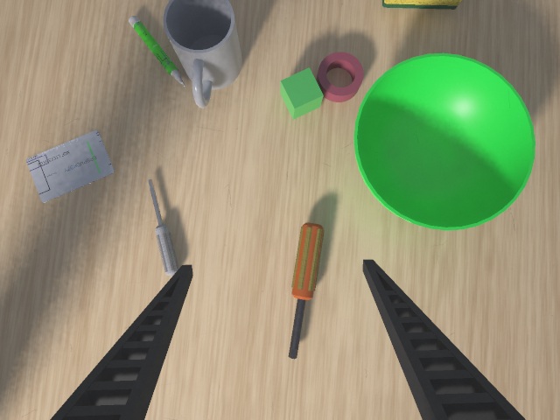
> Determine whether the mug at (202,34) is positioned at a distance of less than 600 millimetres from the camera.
yes
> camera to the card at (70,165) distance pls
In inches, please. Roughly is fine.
~17 inches
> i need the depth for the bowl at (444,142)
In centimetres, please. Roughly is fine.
~43 centimetres
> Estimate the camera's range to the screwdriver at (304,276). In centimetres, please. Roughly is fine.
~40 centimetres
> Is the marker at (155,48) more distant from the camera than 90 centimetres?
no
